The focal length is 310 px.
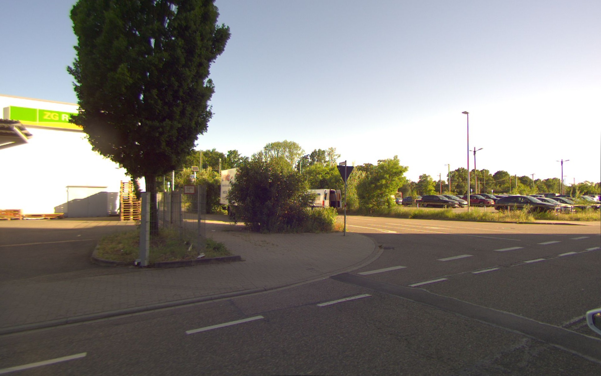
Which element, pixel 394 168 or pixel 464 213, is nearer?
pixel 464 213

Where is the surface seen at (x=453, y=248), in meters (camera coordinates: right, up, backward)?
(4.79, -1.78, -9.79)

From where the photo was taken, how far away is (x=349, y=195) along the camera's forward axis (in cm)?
3742

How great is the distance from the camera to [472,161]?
46.8 meters

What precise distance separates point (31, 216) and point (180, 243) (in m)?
16.3

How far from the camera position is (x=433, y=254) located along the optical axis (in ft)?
29.0

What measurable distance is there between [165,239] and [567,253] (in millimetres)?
11325

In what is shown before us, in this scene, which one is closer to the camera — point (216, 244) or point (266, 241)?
point (216, 244)

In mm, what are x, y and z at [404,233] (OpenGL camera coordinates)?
(4626, -1883, -14021)

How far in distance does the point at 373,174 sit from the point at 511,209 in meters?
12.3

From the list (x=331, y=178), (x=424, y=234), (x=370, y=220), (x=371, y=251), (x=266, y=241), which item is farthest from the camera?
(x=331, y=178)

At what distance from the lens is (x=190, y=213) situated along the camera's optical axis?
8.52 meters

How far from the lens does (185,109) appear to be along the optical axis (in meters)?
9.64

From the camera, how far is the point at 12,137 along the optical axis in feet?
69.5

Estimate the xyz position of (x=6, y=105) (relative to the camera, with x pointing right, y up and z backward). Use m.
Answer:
(-20.23, 5.57, -21.03)

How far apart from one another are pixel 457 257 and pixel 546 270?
7.19 feet

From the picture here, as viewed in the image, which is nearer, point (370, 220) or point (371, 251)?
point (371, 251)

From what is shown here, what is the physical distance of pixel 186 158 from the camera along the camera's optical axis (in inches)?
433

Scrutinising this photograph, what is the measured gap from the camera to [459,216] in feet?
80.2

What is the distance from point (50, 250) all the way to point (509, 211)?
89.3ft

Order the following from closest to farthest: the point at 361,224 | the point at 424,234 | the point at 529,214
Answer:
1. the point at 424,234
2. the point at 361,224
3. the point at 529,214

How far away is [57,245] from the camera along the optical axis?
9.30 meters

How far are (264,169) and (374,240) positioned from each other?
5.74m
